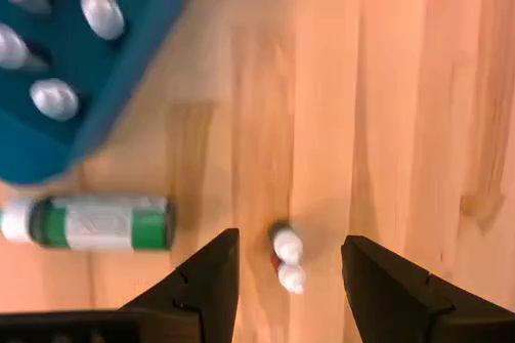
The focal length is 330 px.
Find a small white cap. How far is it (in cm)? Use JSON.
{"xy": [290, 271], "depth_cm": 20.9}
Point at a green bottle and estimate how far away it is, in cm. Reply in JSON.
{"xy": [83, 223], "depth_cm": 19.1}
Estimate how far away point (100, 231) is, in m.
0.193
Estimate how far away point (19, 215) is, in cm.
19.0
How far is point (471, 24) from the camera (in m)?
0.235
